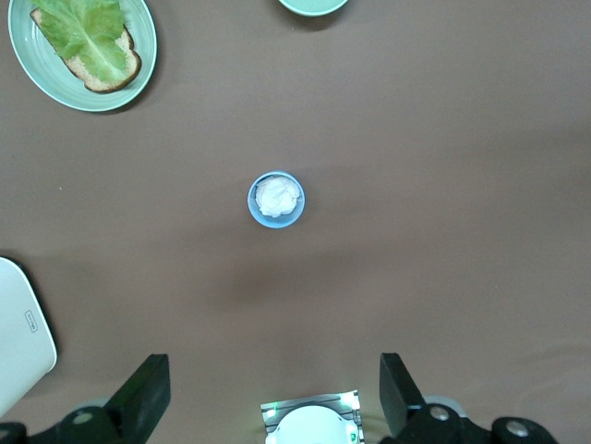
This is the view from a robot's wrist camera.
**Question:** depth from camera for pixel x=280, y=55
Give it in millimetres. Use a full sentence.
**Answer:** In camera coordinates, pixel x=280, y=55 has a depth of 542 millimetres.

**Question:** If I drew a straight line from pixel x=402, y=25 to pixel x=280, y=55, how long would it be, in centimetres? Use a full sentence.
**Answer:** Pixel x=280, y=55 lies at a distance from pixel x=402, y=25 of about 19.1 centimetres.

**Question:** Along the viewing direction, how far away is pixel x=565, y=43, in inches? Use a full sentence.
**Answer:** Measured from the camera, pixel x=565, y=43 is 21.9 inches away.

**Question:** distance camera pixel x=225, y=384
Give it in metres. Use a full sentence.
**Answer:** Pixel x=225, y=384 lies at roughly 0.688 metres from the camera.

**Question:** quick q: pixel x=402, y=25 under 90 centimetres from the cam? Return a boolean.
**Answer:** True

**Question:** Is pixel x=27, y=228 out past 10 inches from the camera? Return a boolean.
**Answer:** True

